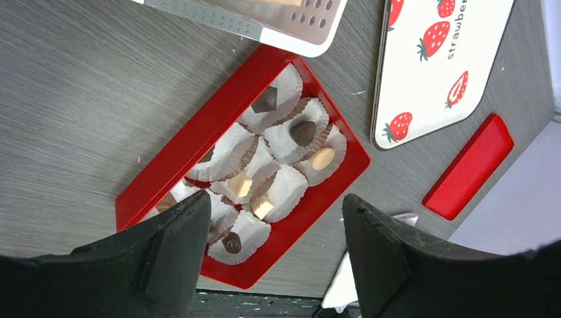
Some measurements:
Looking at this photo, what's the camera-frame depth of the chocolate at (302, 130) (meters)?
0.353
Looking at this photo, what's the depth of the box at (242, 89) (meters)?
0.272
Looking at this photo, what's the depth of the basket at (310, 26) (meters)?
0.252
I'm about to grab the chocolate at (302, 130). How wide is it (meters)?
0.034
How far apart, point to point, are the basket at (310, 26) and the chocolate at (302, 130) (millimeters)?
130
